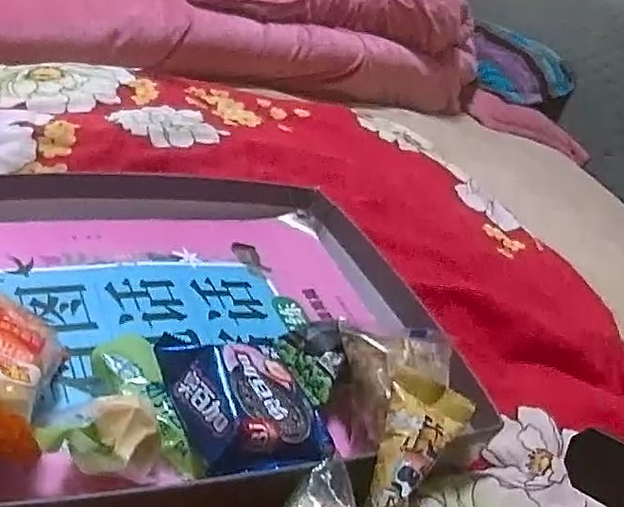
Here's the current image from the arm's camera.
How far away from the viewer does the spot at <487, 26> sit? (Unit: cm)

Roughly 167.8 cm from the viewpoint.

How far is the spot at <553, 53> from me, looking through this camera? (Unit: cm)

The depth is 163.4 cm.

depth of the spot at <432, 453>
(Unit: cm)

Depth: 21.4 cm.

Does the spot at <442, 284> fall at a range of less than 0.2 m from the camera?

no

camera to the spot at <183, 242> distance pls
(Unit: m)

I'd estimate 0.364 m.

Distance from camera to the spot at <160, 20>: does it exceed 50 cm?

yes

